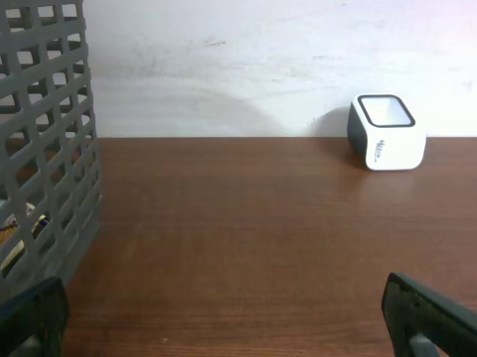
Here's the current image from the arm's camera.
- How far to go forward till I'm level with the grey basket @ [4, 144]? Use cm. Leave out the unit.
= 11
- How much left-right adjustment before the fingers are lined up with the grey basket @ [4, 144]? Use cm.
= left by 13
